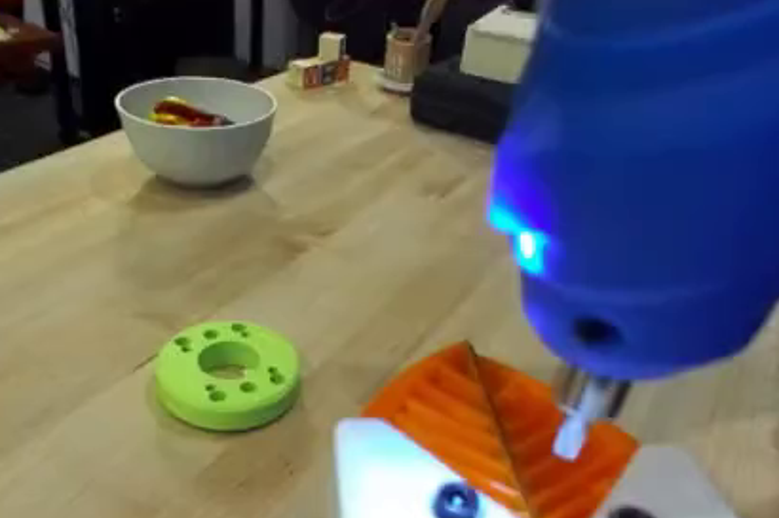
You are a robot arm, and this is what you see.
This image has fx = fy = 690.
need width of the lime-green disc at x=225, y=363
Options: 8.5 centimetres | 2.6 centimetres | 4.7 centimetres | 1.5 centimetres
8.5 centimetres
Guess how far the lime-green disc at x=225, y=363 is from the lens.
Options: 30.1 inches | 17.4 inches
17.4 inches
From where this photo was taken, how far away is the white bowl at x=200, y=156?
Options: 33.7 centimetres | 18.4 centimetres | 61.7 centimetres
61.7 centimetres
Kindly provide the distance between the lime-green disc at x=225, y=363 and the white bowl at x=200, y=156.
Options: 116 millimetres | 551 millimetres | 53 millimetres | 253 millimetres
253 millimetres
